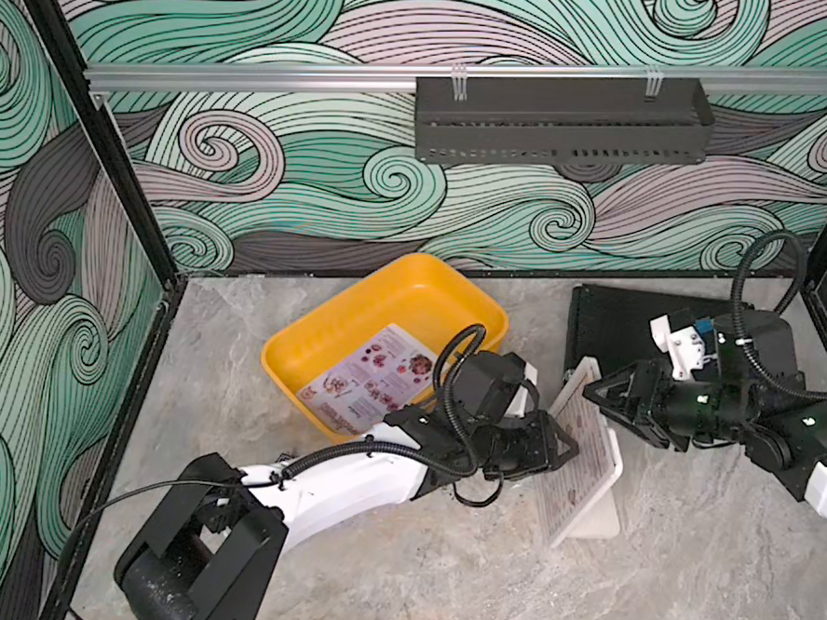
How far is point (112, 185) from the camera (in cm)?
109.2
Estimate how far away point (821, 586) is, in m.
0.88
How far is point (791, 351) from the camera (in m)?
0.60
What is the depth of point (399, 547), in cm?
91.1
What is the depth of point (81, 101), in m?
0.99
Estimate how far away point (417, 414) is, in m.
0.68
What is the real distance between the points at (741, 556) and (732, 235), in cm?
58.2
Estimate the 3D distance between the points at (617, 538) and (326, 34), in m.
0.80
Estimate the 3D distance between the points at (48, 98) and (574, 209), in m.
0.81
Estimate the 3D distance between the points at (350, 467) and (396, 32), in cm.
67.0
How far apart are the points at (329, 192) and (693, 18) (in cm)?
62.1
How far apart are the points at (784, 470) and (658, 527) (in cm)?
39.4
